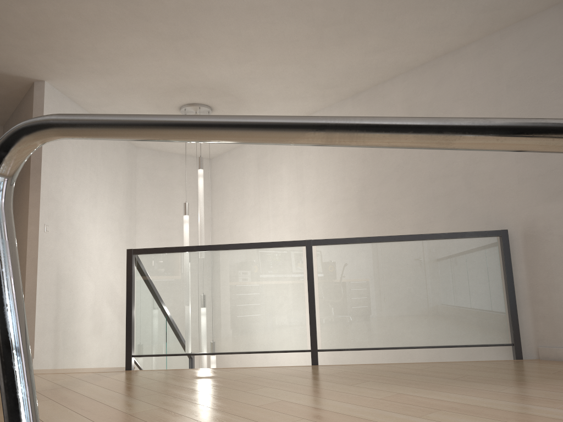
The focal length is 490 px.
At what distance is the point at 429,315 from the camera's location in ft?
12.7

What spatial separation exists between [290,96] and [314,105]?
399 mm

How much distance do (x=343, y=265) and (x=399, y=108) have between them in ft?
6.12

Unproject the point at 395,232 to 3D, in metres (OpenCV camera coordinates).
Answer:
(1.13, 0.21, 4.83)

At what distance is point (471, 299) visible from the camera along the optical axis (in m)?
3.85

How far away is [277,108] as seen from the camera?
5.70 metres

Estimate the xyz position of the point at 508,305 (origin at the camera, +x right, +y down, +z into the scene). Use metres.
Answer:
(1.78, 0.74, 3.82)

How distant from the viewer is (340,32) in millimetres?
4067

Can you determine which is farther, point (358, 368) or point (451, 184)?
point (451, 184)

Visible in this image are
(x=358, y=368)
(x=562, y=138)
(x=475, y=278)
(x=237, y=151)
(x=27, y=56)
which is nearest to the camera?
(x=562, y=138)

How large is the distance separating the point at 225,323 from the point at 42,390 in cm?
139

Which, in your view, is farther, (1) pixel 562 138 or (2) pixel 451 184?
(2) pixel 451 184

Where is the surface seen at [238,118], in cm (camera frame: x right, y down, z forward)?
(-2, -4, 24)

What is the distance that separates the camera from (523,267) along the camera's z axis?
3.85m

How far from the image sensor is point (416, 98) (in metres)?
4.75

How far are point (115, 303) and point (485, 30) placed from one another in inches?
196

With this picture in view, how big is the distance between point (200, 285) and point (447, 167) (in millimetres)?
2438

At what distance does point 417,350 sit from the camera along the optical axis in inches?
179

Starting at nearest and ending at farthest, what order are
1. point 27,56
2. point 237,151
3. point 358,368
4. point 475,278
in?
point 358,368 < point 475,278 < point 27,56 < point 237,151

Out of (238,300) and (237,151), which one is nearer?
(238,300)

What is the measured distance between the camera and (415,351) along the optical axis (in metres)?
4.56

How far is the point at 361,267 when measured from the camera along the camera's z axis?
13.0ft

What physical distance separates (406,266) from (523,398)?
1555 millimetres
